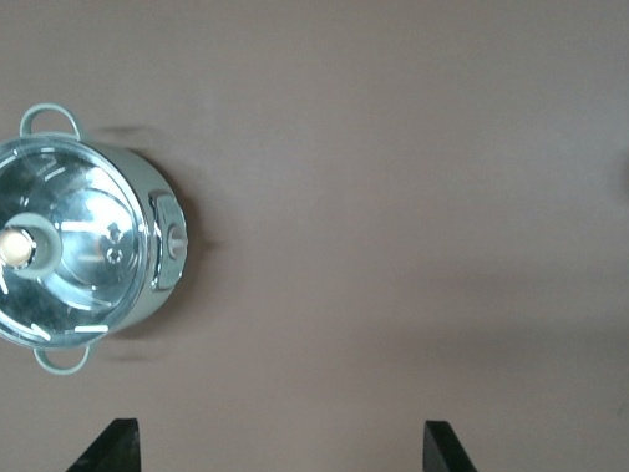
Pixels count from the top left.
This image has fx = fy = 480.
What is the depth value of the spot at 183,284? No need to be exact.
665 mm
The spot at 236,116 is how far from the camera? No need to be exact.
648 mm
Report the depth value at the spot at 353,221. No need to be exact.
644 mm
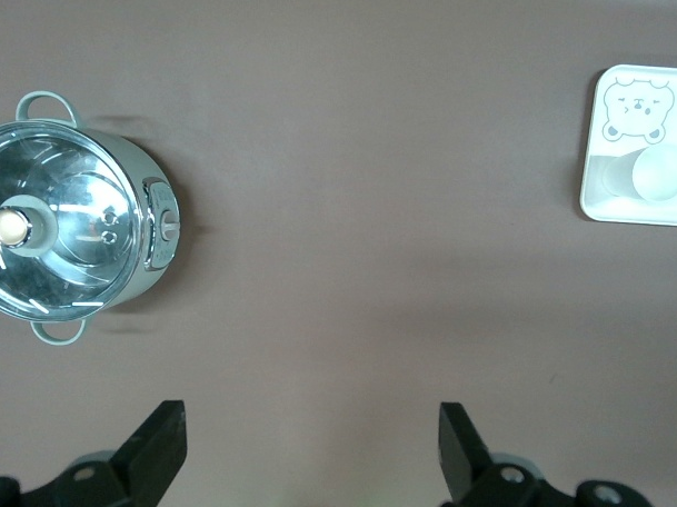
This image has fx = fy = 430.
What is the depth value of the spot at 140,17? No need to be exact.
610 mm
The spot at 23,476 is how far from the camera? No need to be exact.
695 mm
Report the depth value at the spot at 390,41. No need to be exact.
614 mm
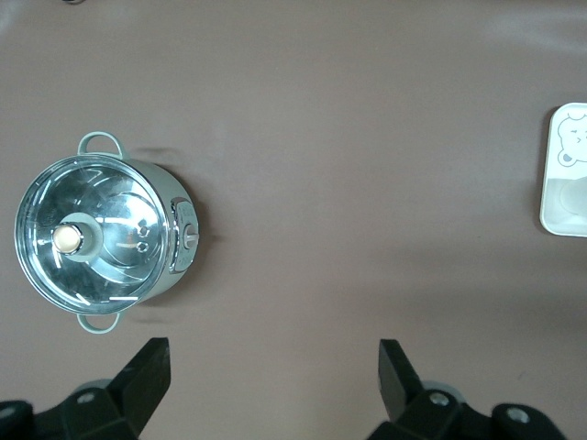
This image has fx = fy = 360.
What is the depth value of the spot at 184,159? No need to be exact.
645 mm
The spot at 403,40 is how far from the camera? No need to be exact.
607 mm
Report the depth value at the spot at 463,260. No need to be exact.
619 mm
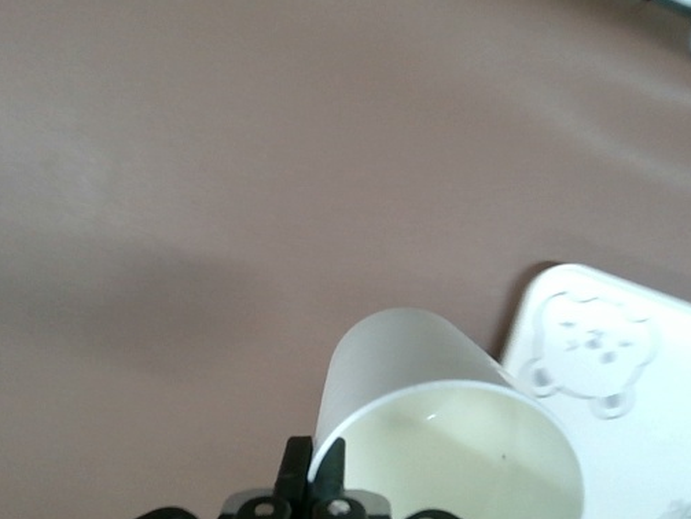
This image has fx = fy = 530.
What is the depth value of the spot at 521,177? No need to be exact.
393 mm
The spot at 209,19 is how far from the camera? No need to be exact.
365 mm
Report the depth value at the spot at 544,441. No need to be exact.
154 mm
